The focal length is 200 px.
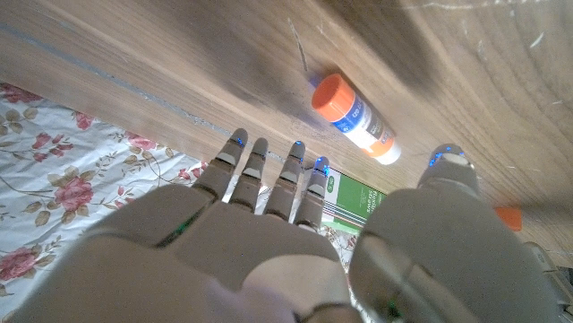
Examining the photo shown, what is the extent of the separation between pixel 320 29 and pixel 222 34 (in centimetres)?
6.8

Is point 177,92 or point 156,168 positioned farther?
point 156,168

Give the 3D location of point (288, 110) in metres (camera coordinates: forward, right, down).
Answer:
(0.200, -0.001, -0.053)

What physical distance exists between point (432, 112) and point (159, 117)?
0.353m

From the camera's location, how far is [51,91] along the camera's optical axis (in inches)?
13.25

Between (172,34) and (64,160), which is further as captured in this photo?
(64,160)

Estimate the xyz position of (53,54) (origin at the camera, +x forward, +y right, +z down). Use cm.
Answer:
(22.1, -26.0, -11.6)

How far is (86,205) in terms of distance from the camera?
40.2 centimetres

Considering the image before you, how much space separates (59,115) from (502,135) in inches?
26.40

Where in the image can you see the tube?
[354,120]

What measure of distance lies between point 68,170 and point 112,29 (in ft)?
1.280

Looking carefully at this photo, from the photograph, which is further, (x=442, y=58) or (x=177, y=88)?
(x=177, y=88)

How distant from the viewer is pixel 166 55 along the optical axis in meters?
0.172

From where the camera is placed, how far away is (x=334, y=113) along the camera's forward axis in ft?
0.446

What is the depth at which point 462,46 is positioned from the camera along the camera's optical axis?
0.103 m

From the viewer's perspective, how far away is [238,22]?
12.6cm

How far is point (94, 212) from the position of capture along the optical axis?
40.6 cm

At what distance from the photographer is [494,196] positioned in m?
0.251
